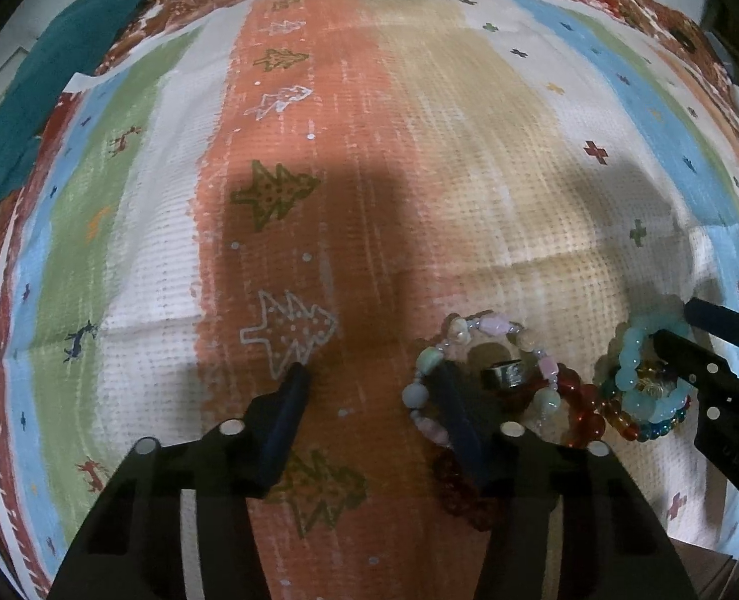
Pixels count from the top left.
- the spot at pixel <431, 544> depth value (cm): 8.8
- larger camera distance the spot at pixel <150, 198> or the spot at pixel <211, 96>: spot at pixel <211, 96>
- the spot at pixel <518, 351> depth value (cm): 11.0
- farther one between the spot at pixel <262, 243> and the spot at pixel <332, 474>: spot at pixel <262, 243>
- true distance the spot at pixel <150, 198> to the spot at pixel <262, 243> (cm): 8.9
